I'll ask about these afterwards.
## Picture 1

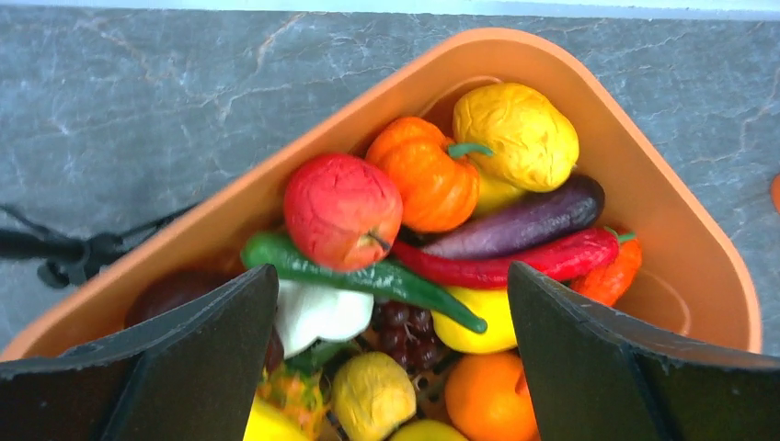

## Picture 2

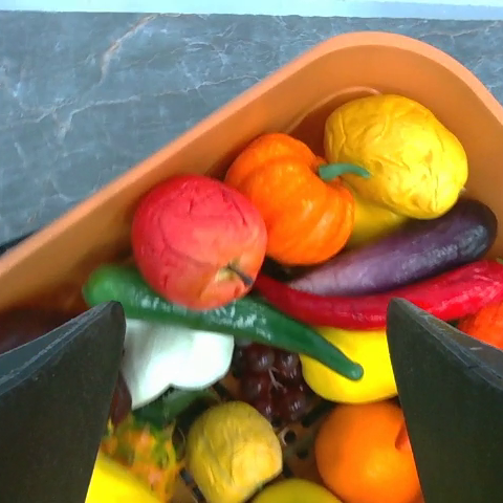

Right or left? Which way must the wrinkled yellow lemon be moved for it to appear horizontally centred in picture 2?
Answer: left
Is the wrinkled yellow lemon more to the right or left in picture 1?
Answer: right
